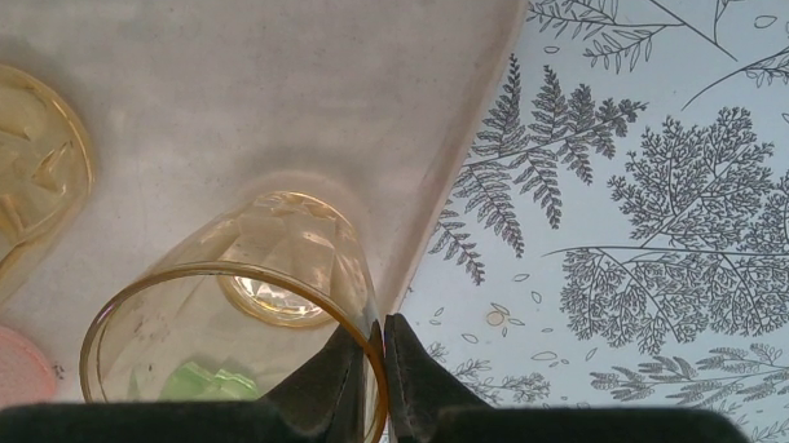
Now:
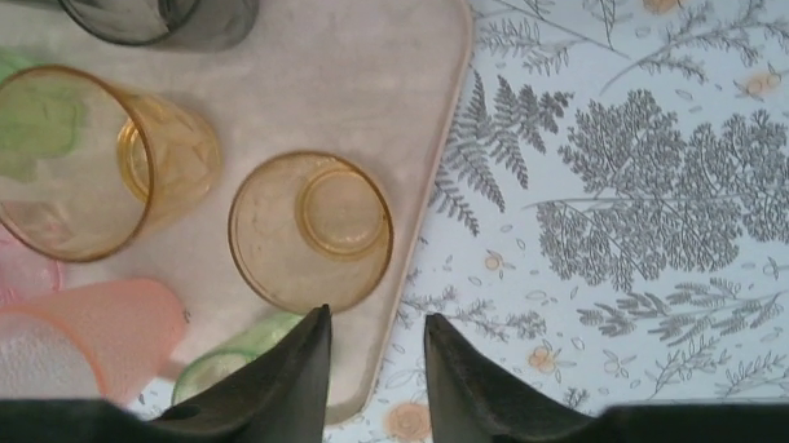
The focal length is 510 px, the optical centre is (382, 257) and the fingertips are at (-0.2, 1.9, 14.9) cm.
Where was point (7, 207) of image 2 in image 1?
out of view
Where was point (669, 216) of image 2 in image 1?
[726, 273]
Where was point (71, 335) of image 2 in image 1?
out of view
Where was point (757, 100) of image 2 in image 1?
out of view
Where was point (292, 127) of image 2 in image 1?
[215, 116]
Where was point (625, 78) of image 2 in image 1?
[722, 88]
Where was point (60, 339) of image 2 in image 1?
out of view
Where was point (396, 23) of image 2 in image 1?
out of view
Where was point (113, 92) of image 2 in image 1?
out of view
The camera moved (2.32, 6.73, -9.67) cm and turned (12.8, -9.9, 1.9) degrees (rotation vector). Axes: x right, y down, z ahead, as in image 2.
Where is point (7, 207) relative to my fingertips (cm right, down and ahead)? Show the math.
Same point in image 1: out of view, so can't triangulate
Depth ≈ 22.6 cm
Right of the camera ≈ -16.9 cm
Down from the camera ≈ -2.3 cm
From the fingertips = (right, down, depth) - fingertips = (-16.9, -2.3, 22.6) - (-0.2, 1.9, 14.9) = (-16.7, -4.2, 7.7) cm
Between the fingers? no
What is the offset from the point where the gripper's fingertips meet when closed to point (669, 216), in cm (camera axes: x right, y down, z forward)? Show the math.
Same point in image 1: (726, 273)
Lens distortion: small
Corrected for the turn = (726, 273) rotated by (-12.8, 9.9, -1.9) degrees = (891, 386)
Disparity in x = 891 - 669 = 222 px
Pixels from centre = 891 - 382 = 509 px
Depth = (focal length · move right - pixels from centre · move ahead) / disparity = (510 · 2.32 - 509 · (-9.67)) / 222 = (1183.2 - (-4922.03)) / 222 = 6105.23 / 222 = 27.5 cm
Right of the camera = (x - centre x) · depth / focal length = (669 - 382) · 27.5 / 510 = 15.5 cm
Down from the camera = (y - centre y) · depth / focal length = (216 - 257) · 27.5 / 510 = -2.2 cm
From the fingertips = (right, down, depth) - fingertips = (15.5, -2.2, 27.5) - (-0.2, 1.9, 14.9) = (15.7, -4.1, 12.6) cm
Between the fingers? no
